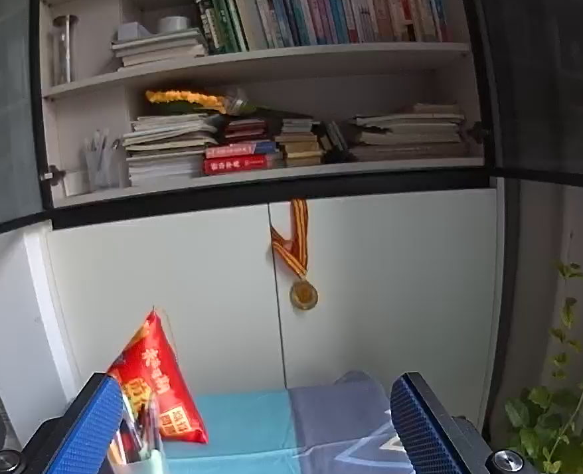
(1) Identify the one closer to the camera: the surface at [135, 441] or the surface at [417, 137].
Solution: That's the surface at [135, 441].
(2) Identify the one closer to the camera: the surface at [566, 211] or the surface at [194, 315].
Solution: That's the surface at [566, 211].
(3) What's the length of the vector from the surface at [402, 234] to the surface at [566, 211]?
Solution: roughly 365 mm
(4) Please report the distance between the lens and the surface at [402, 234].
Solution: About 863 mm.
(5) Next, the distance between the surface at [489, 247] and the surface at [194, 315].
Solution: It comes to 692 mm.
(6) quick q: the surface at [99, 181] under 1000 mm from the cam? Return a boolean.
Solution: true
